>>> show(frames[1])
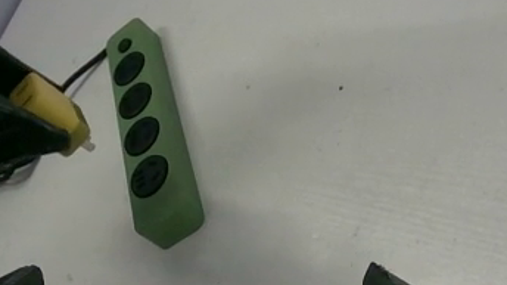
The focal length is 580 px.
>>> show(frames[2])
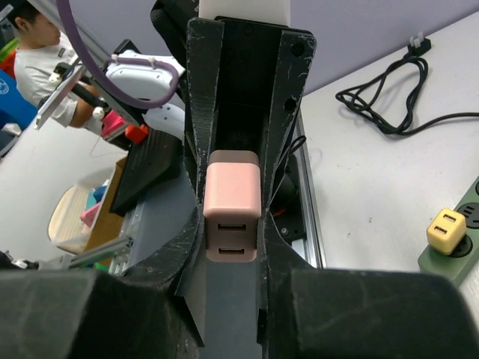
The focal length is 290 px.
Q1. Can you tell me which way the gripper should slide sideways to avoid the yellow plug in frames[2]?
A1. left

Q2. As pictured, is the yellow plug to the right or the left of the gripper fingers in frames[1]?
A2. left

